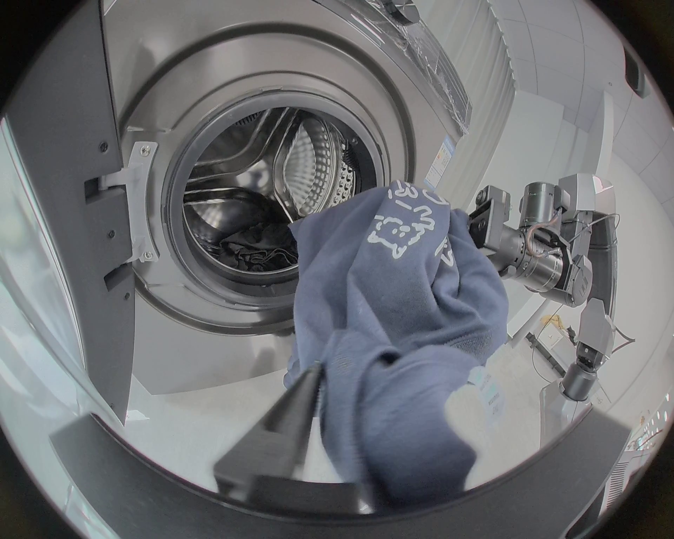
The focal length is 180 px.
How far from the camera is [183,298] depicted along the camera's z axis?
0.20 metres

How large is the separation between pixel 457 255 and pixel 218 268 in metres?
0.33

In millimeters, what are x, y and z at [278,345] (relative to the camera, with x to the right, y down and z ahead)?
(-134, 178, 394)

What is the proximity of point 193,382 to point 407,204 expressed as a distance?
0.53m

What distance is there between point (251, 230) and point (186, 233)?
0.26 meters

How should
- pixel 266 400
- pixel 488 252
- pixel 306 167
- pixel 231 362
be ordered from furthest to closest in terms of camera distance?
pixel 306 167 > pixel 266 400 > pixel 231 362 > pixel 488 252

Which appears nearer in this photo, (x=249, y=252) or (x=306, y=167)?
(x=249, y=252)

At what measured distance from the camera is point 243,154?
13.92 inches

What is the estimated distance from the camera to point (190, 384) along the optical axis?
0.31m

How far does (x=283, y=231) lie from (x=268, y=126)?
0.875 ft

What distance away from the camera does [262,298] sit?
0.29m

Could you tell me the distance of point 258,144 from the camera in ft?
1.17

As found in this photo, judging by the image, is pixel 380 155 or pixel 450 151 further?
pixel 450 151

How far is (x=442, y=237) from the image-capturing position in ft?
0.40

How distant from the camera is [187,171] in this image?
0.13 m

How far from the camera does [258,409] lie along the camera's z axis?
0.37 metres

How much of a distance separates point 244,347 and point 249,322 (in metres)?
0.08

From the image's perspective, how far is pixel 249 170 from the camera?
38.5 centimetres

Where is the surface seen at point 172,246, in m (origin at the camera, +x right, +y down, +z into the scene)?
(-0.183, -0.025, 0.160)

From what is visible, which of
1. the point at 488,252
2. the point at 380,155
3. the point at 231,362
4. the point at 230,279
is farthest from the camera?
the point at 231,362

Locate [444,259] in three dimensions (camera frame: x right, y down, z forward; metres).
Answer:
(0.087, -0.008, 0.133)

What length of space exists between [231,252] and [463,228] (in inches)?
17.17

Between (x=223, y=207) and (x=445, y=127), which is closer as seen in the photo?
(x=445, y=127)
